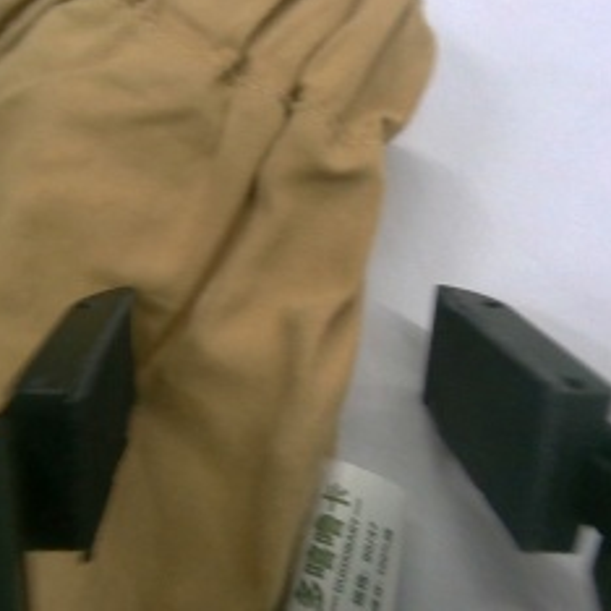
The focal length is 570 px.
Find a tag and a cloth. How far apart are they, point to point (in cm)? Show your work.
Tag: at (345, 575), depth ≈ 8.2 cm
Cloth: at (171, 118), depth ≈ 10.7 cm
Gap across the image ≈ 7.9 cm
Depth gap = 10.7 - 8.2 = 2.5 cm
Distance = sqrt(gap across the image^2 + depth gap^2) = sqrt(7.9^2 + 2.5^2) = 8.3 cm
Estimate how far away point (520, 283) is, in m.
0.116
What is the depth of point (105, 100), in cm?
10.6
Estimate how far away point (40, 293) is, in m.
0.102
